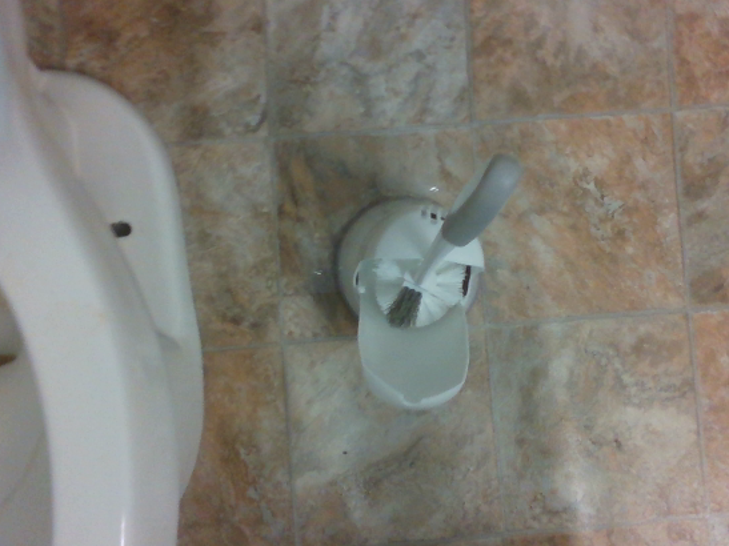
the camera and the spot at [689, 336] less than 100 cm apart? Write 1 for yes and 0 for no. 1
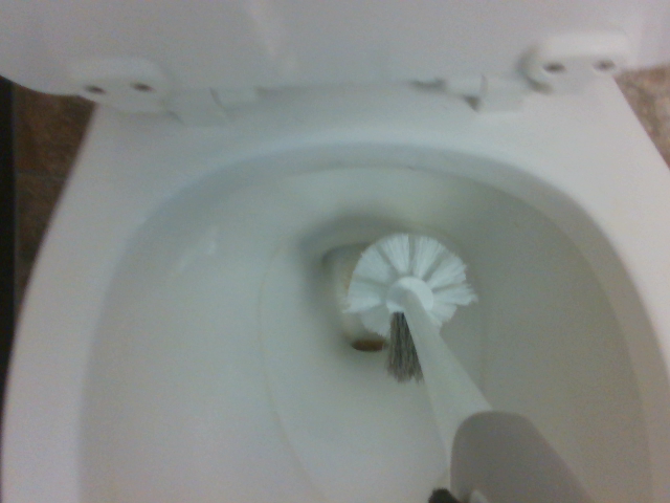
the camera and the spot at [640, 210] less than 18 cm apart? Write 1 for yes and 0 for no. 0
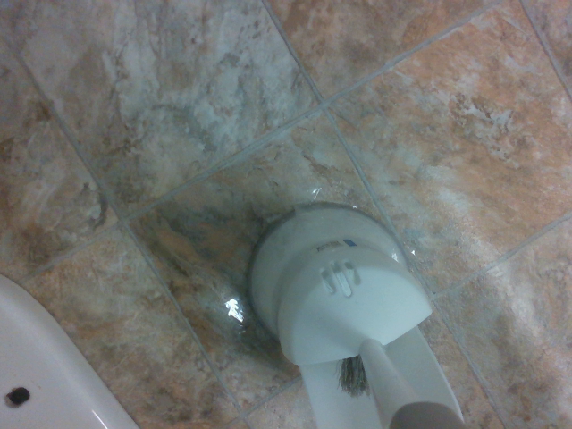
the camera and the spot at [269, 326] less than 20 cm apart? Write 1 for yes and 0 for no. 0
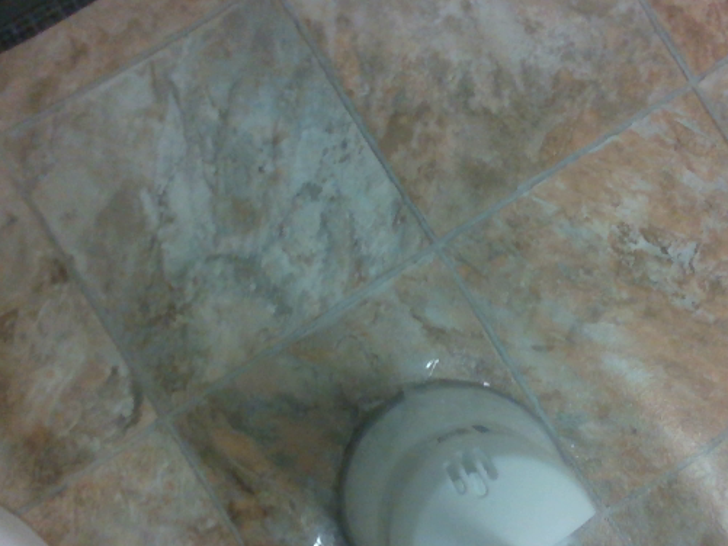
the camera and the holder at [456, 503] less than 26 cm apart? Write 1 for yes and 0 for no. 0
